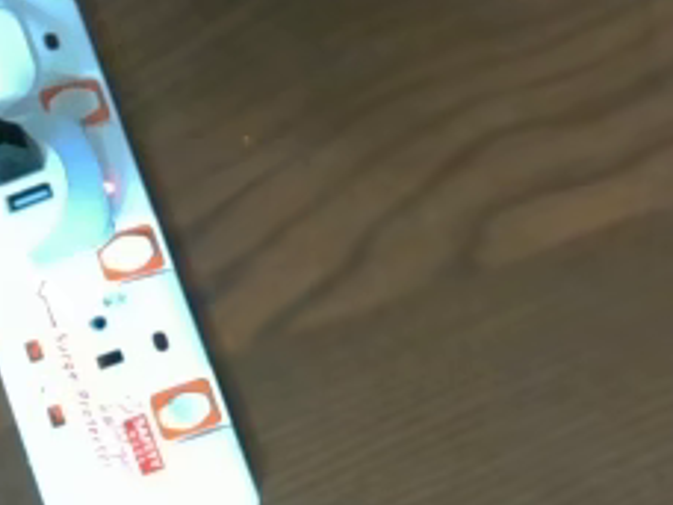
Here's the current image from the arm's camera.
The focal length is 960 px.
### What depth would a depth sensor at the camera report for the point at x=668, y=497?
0.343 m

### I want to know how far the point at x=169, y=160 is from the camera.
0.343 m

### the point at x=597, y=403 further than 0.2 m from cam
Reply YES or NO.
YES

